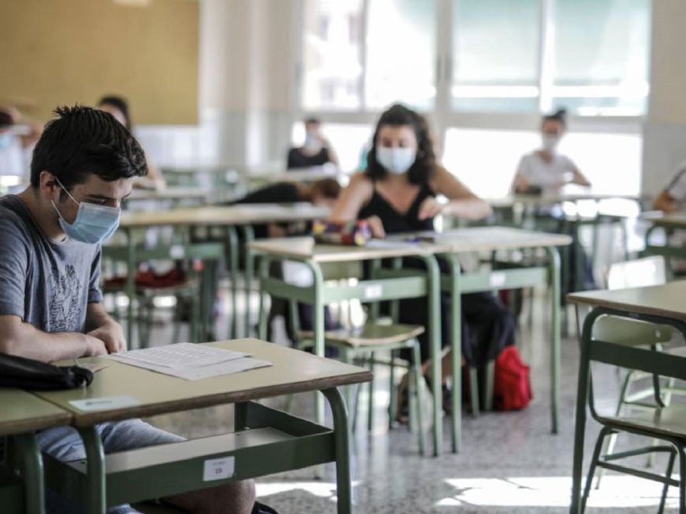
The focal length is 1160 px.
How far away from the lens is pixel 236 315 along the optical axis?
6572 mm

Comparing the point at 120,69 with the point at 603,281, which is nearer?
the point at 603,281

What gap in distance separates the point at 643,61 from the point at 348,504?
6.72 meters

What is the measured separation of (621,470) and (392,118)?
210 cm

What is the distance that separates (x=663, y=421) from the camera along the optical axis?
3320 millimetres

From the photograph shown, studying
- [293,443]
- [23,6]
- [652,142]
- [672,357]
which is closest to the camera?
[293,443]

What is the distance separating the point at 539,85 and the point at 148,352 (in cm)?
731

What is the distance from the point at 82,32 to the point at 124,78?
1.99 feet

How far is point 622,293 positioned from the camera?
3.46 metres

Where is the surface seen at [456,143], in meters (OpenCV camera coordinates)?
(1.00, -1.00, 10.23)

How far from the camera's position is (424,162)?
203 inches

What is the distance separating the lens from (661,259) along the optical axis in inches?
169

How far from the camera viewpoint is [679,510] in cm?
339

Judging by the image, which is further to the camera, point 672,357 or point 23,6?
point 23,6

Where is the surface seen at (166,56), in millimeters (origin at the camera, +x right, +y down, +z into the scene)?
(-1767, -2014, 11551)

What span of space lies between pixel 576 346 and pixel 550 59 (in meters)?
3.41

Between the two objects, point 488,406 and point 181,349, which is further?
point 488,406

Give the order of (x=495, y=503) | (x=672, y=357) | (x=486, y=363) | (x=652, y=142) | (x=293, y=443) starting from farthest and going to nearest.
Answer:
(x=652, y=142) → (x=486, y=363) → (x=495, y=503) → (x=672, y=357) → (x=293, y=443)

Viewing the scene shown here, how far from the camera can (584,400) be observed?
3.45 m

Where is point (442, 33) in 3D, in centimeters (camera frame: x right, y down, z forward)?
(88, -198, 1025)

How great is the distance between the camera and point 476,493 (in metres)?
4.00

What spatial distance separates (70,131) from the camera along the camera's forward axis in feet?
8.10

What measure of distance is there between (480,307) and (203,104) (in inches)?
309
